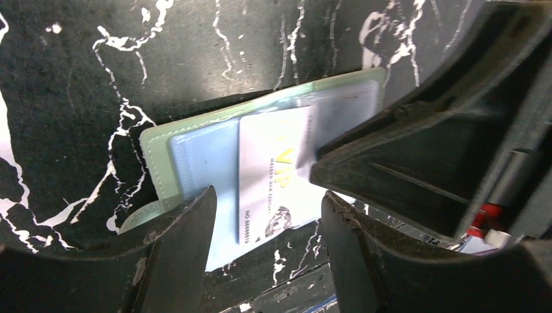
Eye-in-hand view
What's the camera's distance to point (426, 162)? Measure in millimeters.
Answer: Somewhere near 133 mm.
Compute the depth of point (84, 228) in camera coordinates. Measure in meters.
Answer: 0.139 m or so.
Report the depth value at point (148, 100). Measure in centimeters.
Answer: The depth is 12.8 cm.
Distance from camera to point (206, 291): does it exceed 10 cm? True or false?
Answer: true
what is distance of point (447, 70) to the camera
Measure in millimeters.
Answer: That's 139 mm.
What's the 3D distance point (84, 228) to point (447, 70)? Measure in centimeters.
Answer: Estimated: 19.8 cm.
